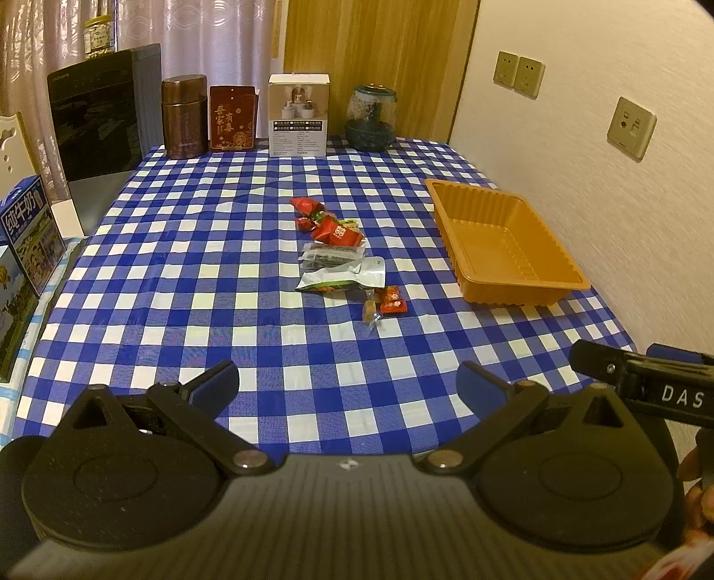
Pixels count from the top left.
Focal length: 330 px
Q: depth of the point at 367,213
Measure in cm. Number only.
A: 57.9
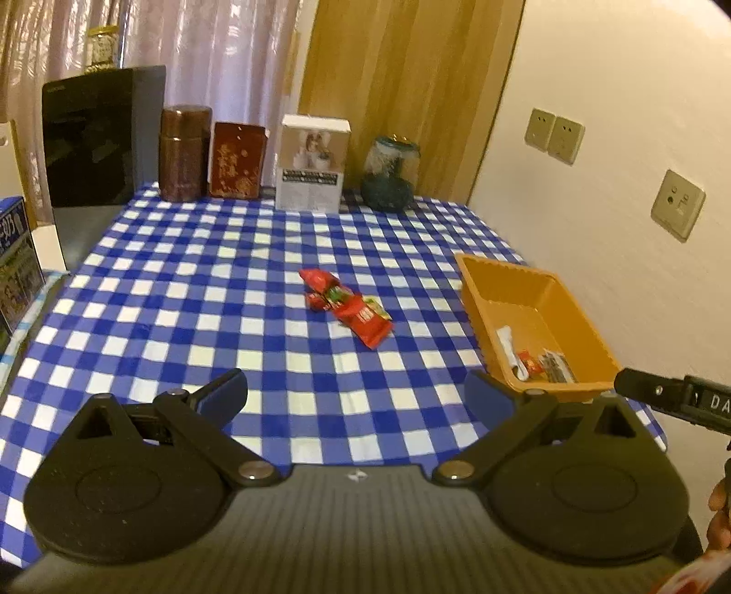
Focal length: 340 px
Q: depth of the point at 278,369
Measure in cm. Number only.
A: 35.9
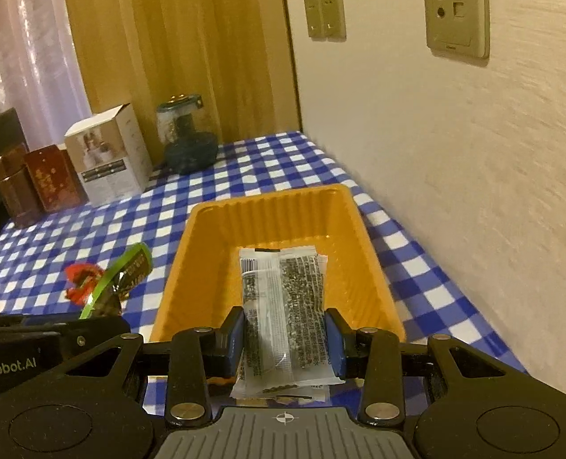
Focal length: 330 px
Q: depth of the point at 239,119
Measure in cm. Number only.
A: 79.7
